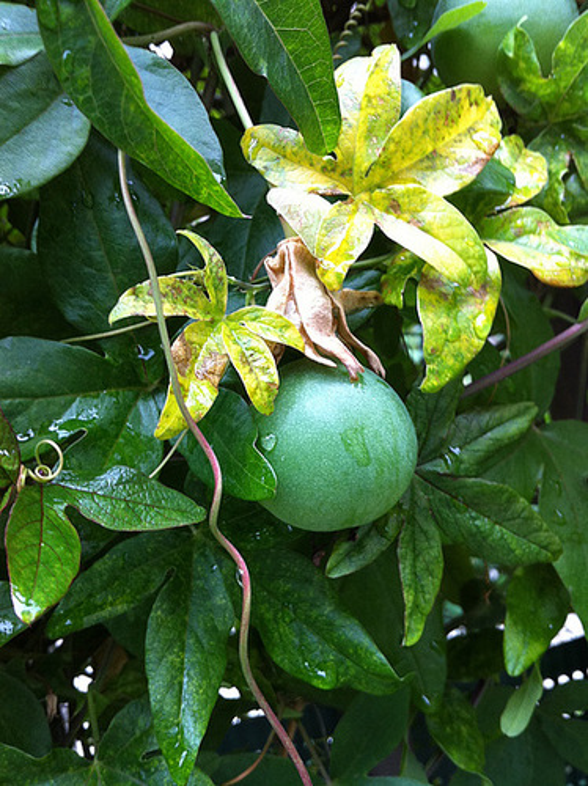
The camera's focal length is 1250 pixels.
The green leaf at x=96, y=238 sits 434 mm from the camera.
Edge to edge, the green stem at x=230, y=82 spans 3 mm.
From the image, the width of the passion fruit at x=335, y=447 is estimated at 51 mm.
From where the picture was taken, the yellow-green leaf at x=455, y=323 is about 411 mm away.
